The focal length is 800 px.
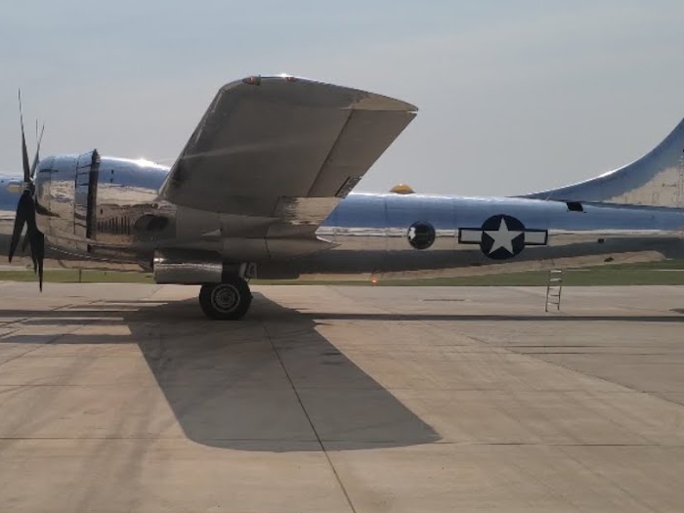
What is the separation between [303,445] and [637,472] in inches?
115

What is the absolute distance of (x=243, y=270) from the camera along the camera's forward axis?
724 inches

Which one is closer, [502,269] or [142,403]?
[142,403]

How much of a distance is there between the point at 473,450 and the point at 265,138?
822 cm

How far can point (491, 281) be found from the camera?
145ft

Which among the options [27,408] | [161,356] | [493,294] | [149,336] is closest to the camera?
[27,408]

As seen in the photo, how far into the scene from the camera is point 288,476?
6.49m

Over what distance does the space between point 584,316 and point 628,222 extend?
2.78 m

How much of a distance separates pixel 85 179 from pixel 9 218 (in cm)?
334

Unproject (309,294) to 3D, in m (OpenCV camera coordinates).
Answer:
(-1.28, 1.46, 30.43)

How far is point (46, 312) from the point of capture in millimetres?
20038

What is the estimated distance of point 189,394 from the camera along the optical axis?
386 inches

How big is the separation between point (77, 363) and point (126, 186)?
6.66 m

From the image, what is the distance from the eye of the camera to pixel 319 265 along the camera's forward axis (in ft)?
65.0

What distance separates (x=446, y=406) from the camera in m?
9.63

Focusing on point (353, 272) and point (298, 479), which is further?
point (353, 272)

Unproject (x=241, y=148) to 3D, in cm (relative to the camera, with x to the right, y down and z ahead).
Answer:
(-185, -200, 1458)

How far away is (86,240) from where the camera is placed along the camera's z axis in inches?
697

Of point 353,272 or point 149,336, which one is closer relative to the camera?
point 149,336

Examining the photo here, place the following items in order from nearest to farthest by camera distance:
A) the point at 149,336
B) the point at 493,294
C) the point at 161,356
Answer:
the point at 161,356 < the point at 149,336 < the point at 493,294

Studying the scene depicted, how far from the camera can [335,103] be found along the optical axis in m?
12.8

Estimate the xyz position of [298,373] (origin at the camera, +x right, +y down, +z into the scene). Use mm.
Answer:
(-644, 1713, 11627)

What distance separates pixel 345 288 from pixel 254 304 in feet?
40.3
